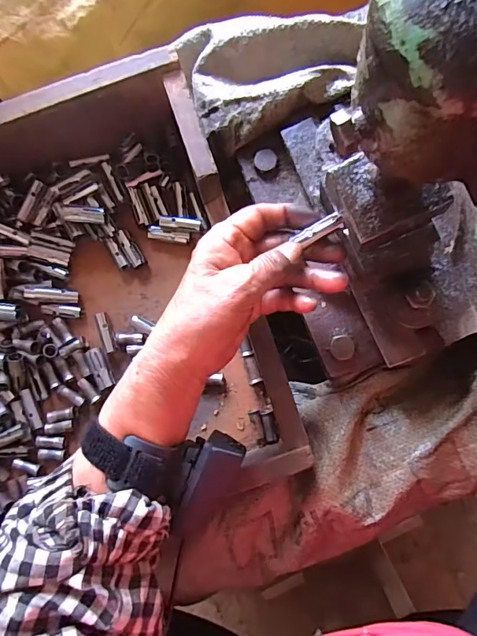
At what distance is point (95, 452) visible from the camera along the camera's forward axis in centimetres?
27.6

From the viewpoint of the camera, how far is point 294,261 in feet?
0.95

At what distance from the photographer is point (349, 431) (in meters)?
0.35

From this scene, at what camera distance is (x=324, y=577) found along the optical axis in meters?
0.73

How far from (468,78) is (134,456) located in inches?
9.80

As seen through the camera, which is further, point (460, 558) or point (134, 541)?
point (460, 558)

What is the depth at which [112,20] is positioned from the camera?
471mm

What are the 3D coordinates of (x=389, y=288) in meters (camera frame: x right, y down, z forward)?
(0.114, -0.022, 0.333)

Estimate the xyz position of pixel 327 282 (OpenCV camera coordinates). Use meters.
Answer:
(0.060, -0.024, 0.298)

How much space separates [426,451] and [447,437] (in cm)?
2.1

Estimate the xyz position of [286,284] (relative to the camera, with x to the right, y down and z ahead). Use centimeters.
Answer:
(3.4, -2.3, 30.5)

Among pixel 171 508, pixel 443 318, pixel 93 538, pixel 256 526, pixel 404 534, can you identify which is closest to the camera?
pixel 93 538

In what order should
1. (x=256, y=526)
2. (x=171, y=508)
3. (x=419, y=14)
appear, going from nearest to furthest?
(x=419, y=14) → (x=171, y=508) → (x=256, y=526)

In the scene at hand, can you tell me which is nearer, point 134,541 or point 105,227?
point 134,541

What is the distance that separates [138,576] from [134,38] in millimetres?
520

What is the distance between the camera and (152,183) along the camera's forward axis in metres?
0.40

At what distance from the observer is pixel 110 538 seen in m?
0.26

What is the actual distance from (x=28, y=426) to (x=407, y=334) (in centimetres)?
32.9

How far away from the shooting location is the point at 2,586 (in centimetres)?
25.0

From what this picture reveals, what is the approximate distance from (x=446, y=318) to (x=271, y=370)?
13.6cm

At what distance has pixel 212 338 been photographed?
0.27 metres

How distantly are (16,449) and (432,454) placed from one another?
1.157ft

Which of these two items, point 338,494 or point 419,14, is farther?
point 338,494
